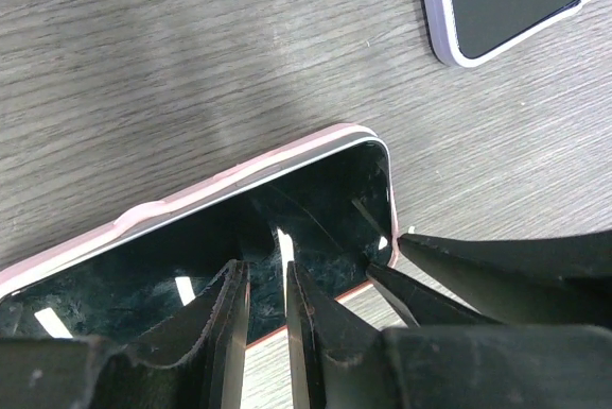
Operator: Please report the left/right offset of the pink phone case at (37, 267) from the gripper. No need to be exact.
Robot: Left 0.07 metres.
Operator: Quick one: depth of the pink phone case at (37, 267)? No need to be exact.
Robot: About 0.13 metres.
